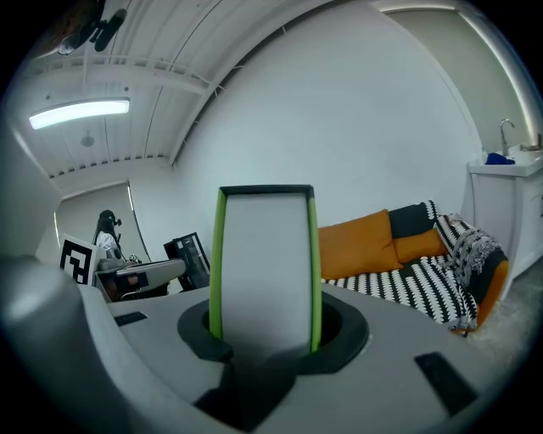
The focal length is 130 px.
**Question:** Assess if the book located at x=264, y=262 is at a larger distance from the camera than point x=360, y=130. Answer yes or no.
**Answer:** No

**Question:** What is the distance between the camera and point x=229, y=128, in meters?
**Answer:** Approximately 1.275 m

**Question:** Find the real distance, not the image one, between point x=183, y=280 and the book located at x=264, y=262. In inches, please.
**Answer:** Approximately 94.6 in

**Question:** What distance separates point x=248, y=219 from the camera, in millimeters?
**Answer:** Approximately 68 mm

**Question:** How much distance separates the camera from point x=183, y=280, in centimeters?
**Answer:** Approximately 170.5 cm

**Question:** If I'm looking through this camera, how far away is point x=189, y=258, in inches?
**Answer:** Approximately 65.3 in

